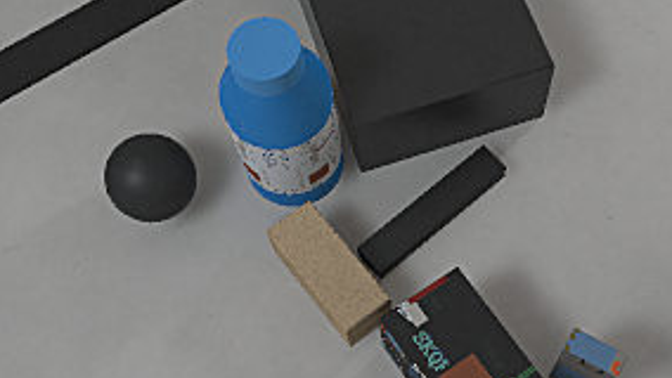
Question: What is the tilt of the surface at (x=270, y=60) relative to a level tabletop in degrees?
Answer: roughly 0°

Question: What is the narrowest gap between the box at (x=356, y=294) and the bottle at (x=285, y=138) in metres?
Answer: roughly 0.010 m

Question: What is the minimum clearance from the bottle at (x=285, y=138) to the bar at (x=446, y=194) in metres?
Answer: roughly 0.035 m

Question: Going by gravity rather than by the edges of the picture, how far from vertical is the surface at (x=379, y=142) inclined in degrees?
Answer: roughly 0°

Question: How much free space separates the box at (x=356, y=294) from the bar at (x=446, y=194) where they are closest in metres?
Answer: roughly 0.006 m

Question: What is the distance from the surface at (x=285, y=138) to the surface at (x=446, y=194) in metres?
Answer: roughly 0.093 m

